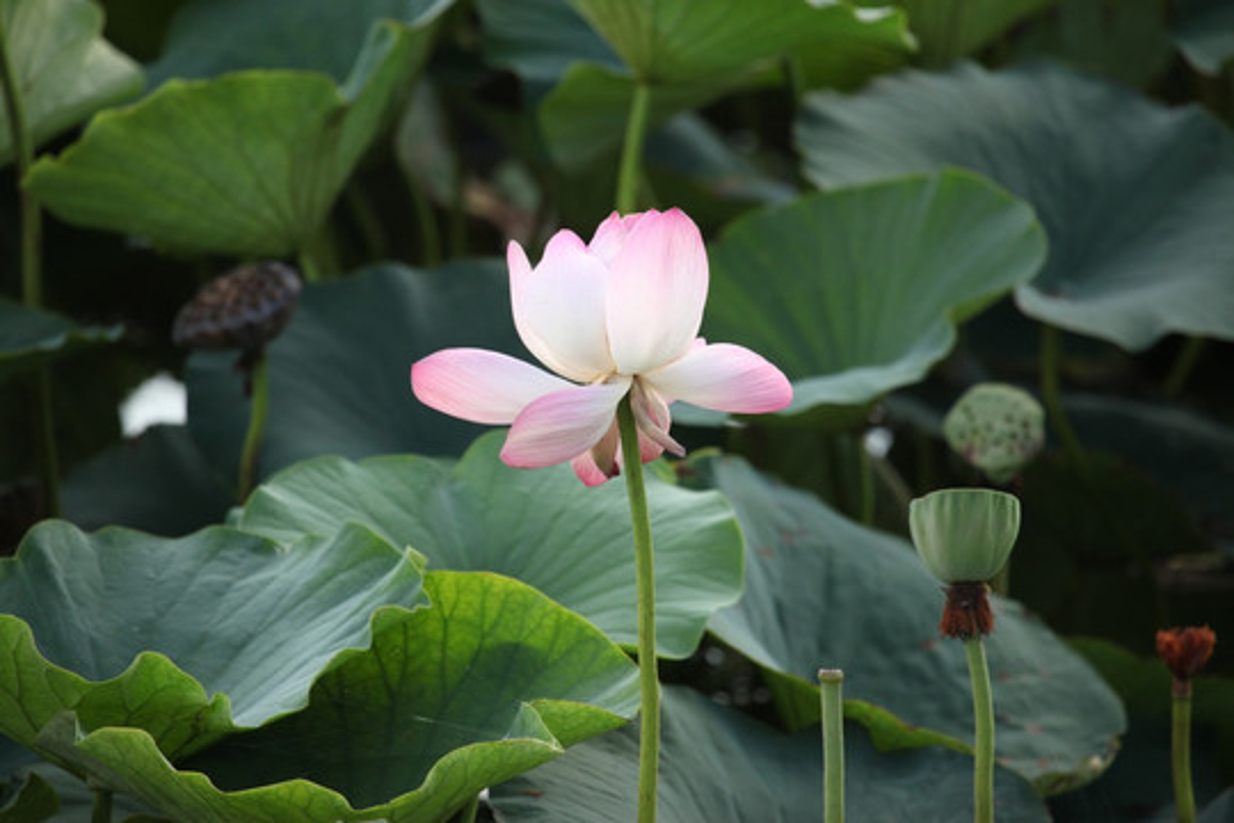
Query: Can you estimate how wide the pink lotus petal at <656, 291> actually is? A rough figure will do.
Result: About 5 cm across.
Query: Planning a pinch grasp on the green seed pod at <965, 533>: how wide is it? A rough figure will do.
Result: The green seed pod at <965, 533>: about 6 cm.
Query: Tell me: the lotus flower or the dried brown seed pod at <238, 309>, which is nearer the camera?
Result: It looks like the lotus flower is nearer.
Query: Whats the length of the dried brown seed pod at <238, 309>
A rough figure will do.
Result: Looks like 11 cm.
